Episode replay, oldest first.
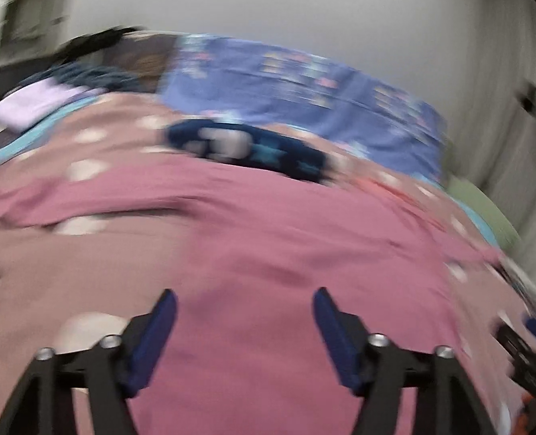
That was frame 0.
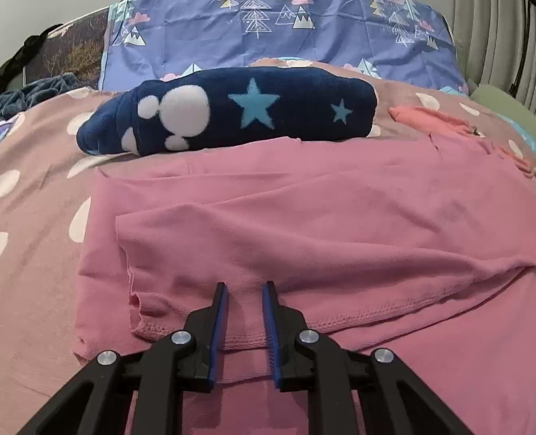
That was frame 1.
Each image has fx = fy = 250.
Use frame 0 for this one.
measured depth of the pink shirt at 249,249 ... 10.0 in
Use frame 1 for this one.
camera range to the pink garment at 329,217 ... 5.4 in
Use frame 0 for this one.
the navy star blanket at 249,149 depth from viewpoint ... 19.6 in
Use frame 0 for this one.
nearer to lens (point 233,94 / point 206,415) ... point 206,415
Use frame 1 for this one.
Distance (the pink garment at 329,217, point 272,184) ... 1.8 in
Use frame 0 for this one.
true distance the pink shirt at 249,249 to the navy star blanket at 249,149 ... 11.8 in
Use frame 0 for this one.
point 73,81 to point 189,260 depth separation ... 17.6 in
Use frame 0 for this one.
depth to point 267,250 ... 10.3 in
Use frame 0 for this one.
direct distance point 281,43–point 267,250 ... 50.8 in
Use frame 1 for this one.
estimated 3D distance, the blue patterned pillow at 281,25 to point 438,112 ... 24.1 in
